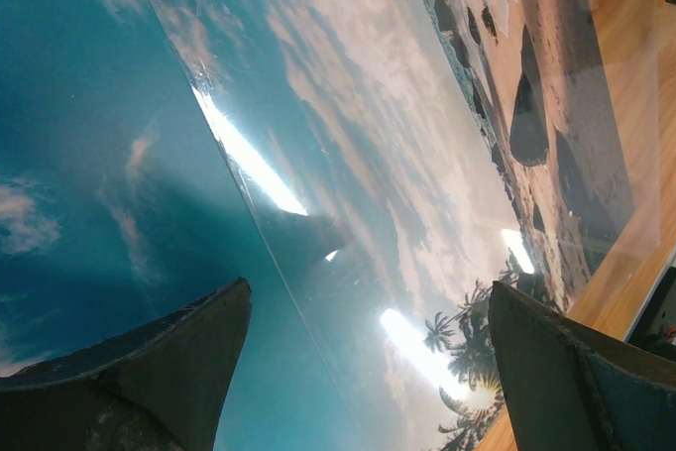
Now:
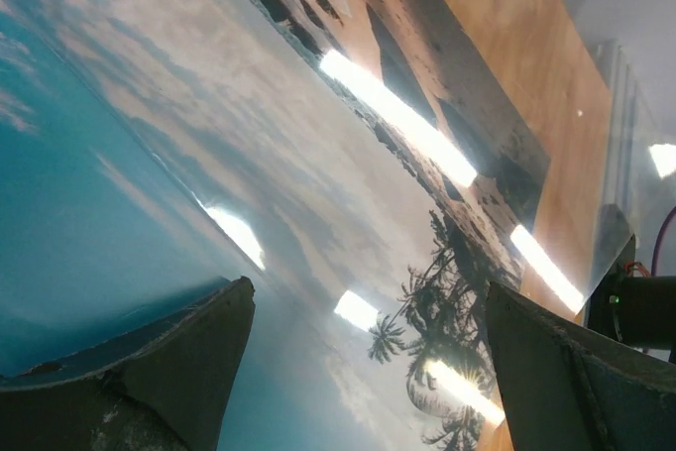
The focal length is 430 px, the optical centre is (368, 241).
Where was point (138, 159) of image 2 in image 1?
[297, 136]
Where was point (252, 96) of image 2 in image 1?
[400, 98]
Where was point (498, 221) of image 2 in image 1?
[567, 257]
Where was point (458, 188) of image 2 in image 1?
[544, 219]
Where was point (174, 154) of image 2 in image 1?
[325, 137]
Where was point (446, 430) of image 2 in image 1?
[458, 425]
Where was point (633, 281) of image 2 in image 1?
[671, 348]
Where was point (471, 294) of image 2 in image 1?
hidden
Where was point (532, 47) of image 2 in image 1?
[664, 94]
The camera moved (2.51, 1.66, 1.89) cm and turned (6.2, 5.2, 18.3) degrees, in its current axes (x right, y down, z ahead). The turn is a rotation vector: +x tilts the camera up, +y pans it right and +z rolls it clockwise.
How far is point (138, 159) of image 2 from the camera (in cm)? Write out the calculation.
Match in image 1: (297, 136)
Lens distortion: small
Without the rotation = (297, 136) rotated by (-6.2, -5.2, -18.3) degrees = (236, 215)
Shift in x = 236 - 138 = 98 px
Pixels from centre = 236 - 368 = -132 px
Depth = (focal length * move right - pixels from centre * move ahead) / shift = (430 * 2.51 - (-132) * 1.89) / 98 = (1079.3 - (-249.48)) / 98 = 1328.78 / 98 = 13.6 cm
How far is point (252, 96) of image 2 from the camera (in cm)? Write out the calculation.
Match in image 1: (400, 98)
Lens distortion: small
Without the rotation = (400, 98) rotated by (-6.2, -5.2, -18.3) degrees = (323, 151)
Shift in x = 323 - 252 = 71 px
Pixels from centre = 323 - 368 = -45 px
Depth = (focal length * move right - pixels from centre * move ahead) / shift = (430 * 2.51 - (-45) * 1.89) / 71 = (1079.3 - (-85.05)) / 71 = 1164.35 / 71 = 16.4 cm
